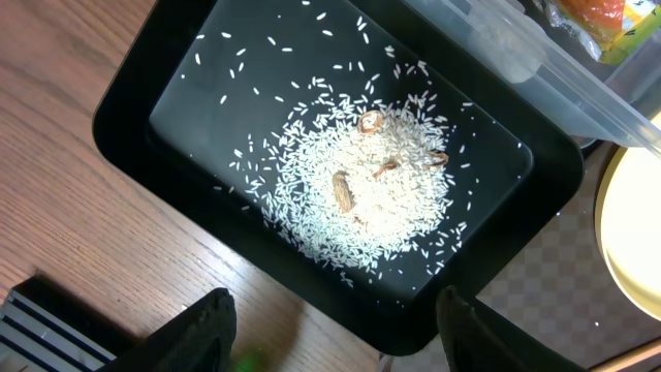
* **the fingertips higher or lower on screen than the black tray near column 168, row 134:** lower
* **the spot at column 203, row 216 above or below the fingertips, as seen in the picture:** above
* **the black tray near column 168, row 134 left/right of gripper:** left
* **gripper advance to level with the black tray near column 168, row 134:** 17 centimeters
